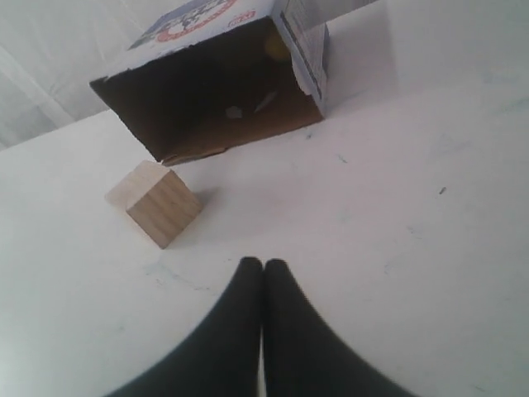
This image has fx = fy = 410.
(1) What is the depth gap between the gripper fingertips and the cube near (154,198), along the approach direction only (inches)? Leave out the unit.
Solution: 10.4
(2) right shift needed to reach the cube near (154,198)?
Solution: No.
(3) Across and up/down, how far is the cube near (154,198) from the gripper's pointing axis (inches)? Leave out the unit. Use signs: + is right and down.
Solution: [-4.0, 3.2]
